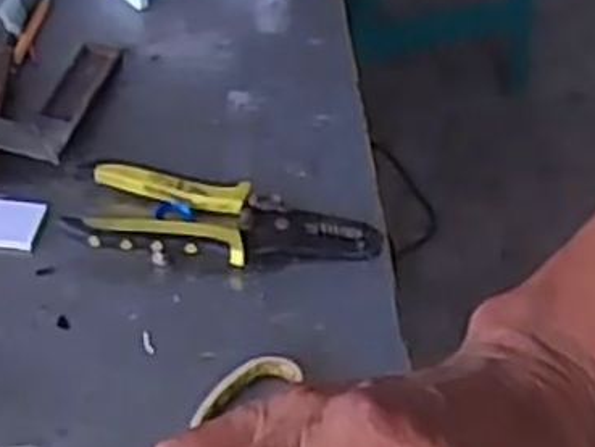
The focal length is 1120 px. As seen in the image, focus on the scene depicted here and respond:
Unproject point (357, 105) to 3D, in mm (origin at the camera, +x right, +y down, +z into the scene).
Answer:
(37, -74, 704)

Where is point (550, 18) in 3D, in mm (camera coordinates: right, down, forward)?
(404, -328, 1827)

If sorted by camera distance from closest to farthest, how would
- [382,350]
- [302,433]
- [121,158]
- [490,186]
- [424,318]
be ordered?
1. [302,433]
2. [382,350]
3. [121,158]
4. [424,318]
5. [490,186]

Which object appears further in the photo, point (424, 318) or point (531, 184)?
point (531, 184)

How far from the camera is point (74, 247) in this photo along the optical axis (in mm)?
617

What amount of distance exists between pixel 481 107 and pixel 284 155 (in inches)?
45.42

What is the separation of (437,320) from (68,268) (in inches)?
37.20

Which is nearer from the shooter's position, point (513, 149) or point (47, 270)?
point (47, 270)

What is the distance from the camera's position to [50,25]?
2.384 feet

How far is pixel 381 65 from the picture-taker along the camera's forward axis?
174.8 centimetres

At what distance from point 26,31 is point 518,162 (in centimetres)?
113.7

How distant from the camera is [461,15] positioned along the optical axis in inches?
70.36

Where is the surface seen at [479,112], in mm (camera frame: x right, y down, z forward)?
(283, -174, 1771)

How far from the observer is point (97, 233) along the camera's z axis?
597 mm

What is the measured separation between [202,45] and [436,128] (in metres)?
1.041

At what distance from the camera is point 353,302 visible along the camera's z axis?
0.606 m

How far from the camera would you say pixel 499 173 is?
5.638 feet

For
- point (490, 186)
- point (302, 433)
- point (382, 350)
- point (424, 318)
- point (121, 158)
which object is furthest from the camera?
point (490, 186)

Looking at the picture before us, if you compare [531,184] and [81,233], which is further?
[531,184]

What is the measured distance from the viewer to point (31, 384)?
560mm

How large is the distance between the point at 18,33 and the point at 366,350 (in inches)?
12.43

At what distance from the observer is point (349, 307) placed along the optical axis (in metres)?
0.604

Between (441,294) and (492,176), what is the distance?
0.276m
